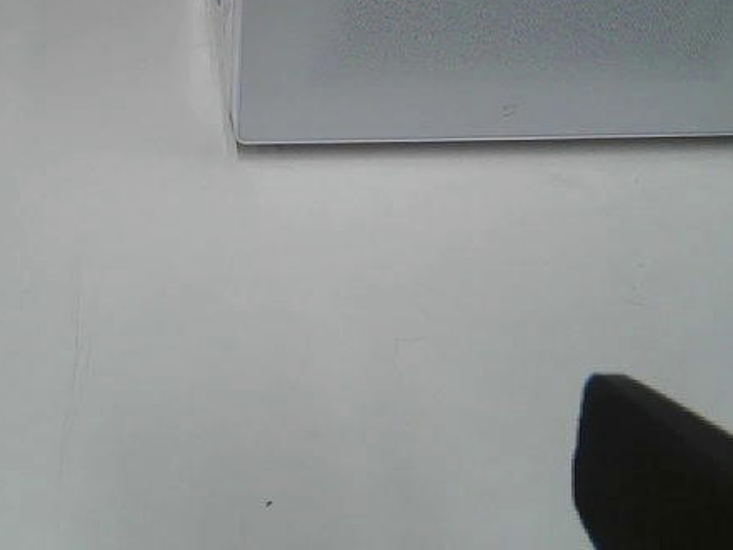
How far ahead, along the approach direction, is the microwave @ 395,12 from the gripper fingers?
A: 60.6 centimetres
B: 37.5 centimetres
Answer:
B
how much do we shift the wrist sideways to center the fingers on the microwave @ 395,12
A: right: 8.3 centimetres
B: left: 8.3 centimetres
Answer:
A
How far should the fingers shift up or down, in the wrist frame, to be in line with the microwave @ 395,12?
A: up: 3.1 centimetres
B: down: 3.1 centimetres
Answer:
A
